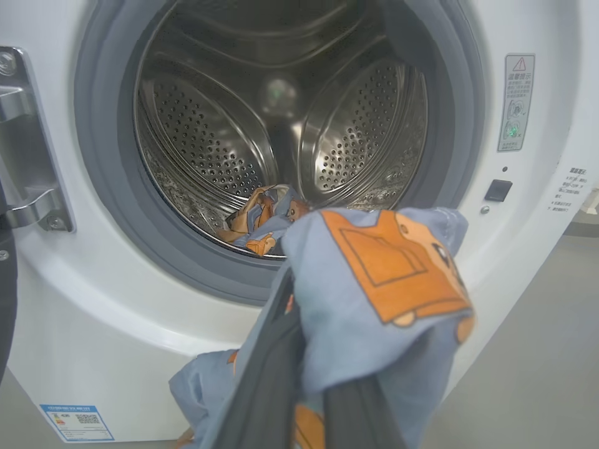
Query: How far is the spot at pixel (x=435, y=144) from where the picture was taken?
A) 172 mm
B) 314 mm
C) 95 mm
Result: B) 314 mm
Query: Compute the depth of the door hinge located at (x=17, y=138) in camera coordinates.
A) 218 mm
B) 657 mm
C) 125 mm
D) 378 mm
Result: A) 218 mm
Query: Compute the depth of the spot at pixel (x=344, y=45) in camera coordinates.
A) 1038 mm
B) 256 mm
C) 516 mm
D) 127 mm
Result: C) 516 mm
Query: how far away is the steel drum located at (x=267, y=124) from the camera in this shot
A) 292 mm
B) 594 mm
C) 143 mm
Result: B) 594 mm
